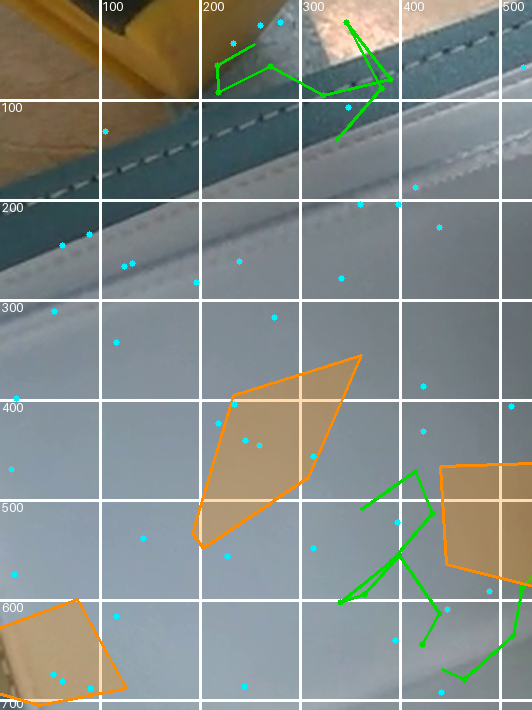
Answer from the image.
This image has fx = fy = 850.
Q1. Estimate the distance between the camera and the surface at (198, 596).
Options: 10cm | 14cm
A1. 10cm

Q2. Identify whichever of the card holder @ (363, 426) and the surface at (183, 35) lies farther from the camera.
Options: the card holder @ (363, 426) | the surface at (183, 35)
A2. the card holder @ (363, 426)

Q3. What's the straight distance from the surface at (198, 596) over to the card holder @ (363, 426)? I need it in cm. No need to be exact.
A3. 3cm

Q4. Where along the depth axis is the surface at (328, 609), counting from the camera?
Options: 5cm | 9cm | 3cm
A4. 9cm

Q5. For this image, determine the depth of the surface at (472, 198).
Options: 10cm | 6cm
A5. 10cm

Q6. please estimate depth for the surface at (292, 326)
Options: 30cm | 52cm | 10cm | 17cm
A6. 10cm

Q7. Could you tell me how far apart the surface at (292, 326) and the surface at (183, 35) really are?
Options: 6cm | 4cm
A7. 4cm

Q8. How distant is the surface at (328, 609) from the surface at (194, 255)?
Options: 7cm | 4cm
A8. 4cm

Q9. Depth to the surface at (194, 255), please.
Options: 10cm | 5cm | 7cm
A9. 10cm

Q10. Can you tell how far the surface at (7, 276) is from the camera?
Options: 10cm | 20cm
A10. 10cm

